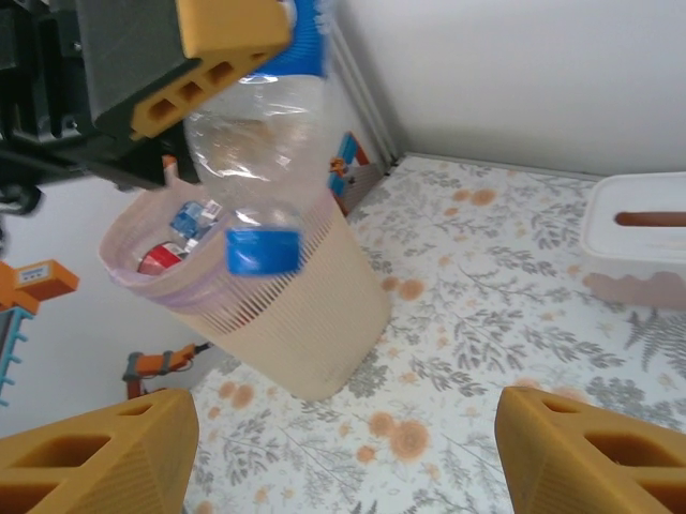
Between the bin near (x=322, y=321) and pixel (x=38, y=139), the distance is 35.4 cm.
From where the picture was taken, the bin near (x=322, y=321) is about 46.6 cm away.
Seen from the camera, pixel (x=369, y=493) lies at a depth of 46.7 cm.
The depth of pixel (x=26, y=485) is 5.8 cm.
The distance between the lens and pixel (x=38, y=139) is 13.9 cm.
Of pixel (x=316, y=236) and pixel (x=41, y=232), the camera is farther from pixel (x=41, y=232).
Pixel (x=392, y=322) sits 61.0 cm from the camera.
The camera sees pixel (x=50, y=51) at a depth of 13.8 cm.
